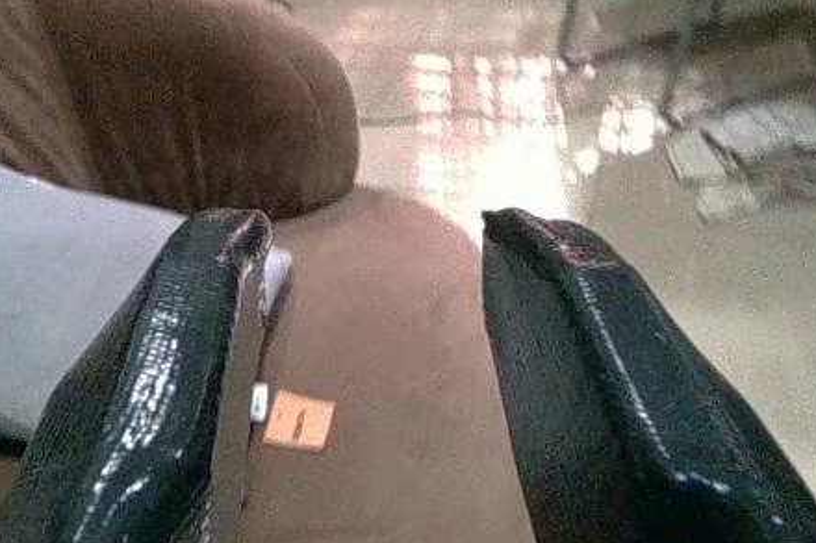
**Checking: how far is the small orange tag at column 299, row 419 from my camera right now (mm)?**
about 586 millimetres

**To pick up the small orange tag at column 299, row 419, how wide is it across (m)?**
about 0.046 metres

